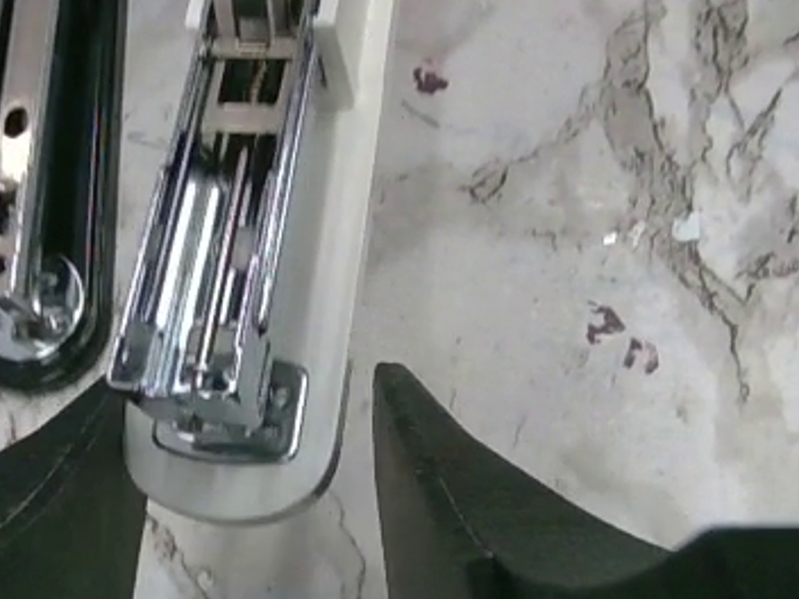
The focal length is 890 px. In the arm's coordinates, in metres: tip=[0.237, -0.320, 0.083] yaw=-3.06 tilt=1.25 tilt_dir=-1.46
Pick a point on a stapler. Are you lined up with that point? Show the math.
Stapler: pixel (30, 282)
Where the gripper would land if lowered vertically: (262, 384)
Offset right in the picture ~ -0.059 m
Offset up in the picture ~ 0.036 m
Picture right, in the arm's axes = (cos(yaw), sin(yaw)) = (cos(-3.06), sin(-3.06)) = (-0.997, -0.082)
Picture up, in the arm's axes = (-sin(yaw), cos(yaw)) = (0.082, -0.997)
Move = offset right * picture right + offset up * picture up = -0.059 * (-0.997, -0.082) + 0.036 * (0.082, -0.997) = (0.062, -0.031) m
New position = tip + move = (0.237, -0.320) + (0.062, -0.031) = (0.299, -0.351) m
Length of the move = sqrt(0.062**2 + (-0.031)**2) = 0.069 m
Lined up (within 0.02 m)? 0.069 >= 0.02, so no
